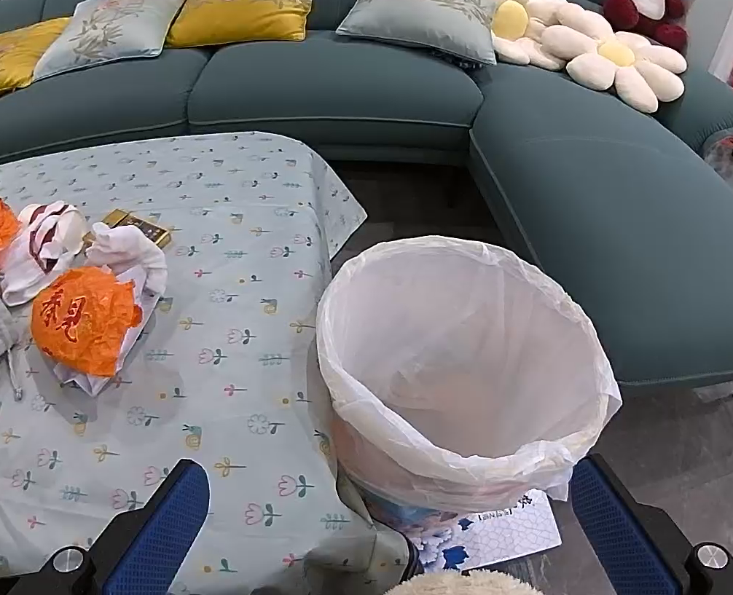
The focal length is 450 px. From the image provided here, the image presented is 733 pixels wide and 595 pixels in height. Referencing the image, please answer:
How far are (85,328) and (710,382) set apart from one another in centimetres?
83.3

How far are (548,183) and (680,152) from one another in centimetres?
56.0

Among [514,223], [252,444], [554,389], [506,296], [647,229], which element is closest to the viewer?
[252,444]

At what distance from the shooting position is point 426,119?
39.42 inches

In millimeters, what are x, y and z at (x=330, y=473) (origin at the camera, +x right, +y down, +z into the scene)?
(-25, 117, 288)

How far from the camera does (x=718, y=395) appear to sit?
3.029 ft

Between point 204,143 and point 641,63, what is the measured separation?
54.03 inches

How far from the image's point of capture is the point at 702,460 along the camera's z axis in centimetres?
78.0

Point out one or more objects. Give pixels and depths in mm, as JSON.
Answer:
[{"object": "white-lined round bin", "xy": [462, 360], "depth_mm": 505}]

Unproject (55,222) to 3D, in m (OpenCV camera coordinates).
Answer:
(-0.311, -0.082, 0.371)

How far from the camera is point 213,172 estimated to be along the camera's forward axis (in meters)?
0.53

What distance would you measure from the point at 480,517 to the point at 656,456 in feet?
1.88

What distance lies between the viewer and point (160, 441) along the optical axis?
0.938 ft

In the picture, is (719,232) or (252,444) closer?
(252,444)

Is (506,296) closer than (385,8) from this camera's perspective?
Yes

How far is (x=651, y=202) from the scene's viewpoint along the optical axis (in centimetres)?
69.5

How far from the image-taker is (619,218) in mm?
645

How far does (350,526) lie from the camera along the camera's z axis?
278 millimetres
